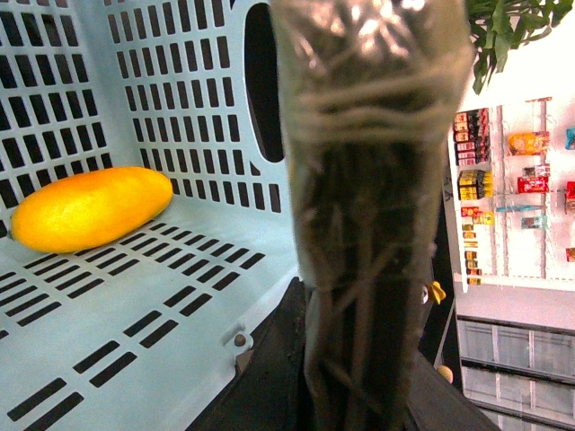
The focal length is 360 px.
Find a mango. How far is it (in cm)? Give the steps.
Pixel: (90, 207)
Opposite edges: (82, 174), (100, 245)
Span in the image = sqrt((100 - 82)^2 + (245 - 174)^2) = 73 px
True span: about 5.8 cm
Distance from the camera = focal length * true span / span in the image = 360 * 5.8 / 73 = 28.6 cm
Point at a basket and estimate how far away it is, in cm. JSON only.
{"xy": [135, 349], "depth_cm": 18.4}
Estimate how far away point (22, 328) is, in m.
0.21
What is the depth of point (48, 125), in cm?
28.6
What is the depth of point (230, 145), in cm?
28.3
